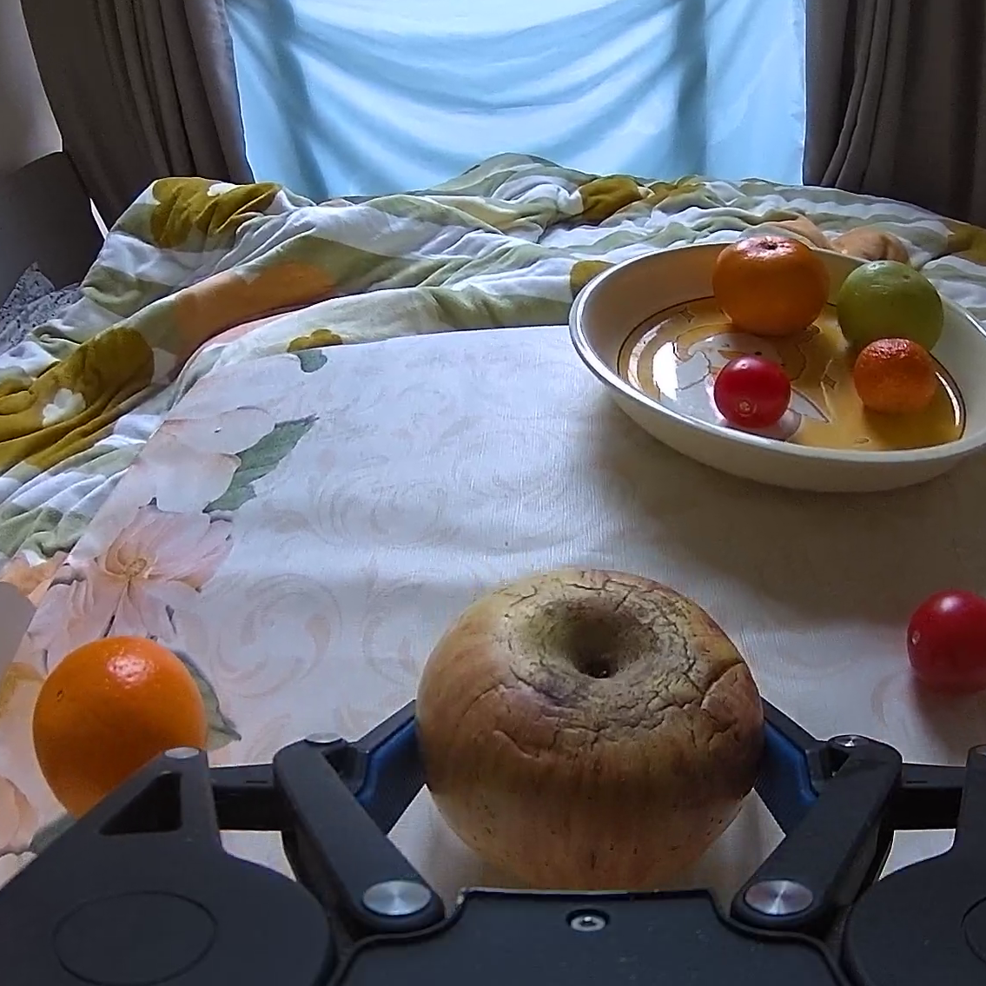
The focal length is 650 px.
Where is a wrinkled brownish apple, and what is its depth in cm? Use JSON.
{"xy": [588, 723], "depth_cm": 10.0}
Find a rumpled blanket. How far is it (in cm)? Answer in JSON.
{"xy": [283, 253], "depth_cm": 72.1}
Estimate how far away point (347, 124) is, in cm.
116.2
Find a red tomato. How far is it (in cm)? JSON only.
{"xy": [958, 639], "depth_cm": 15.3}
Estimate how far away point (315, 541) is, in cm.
22.3
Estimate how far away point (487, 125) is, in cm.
118.9
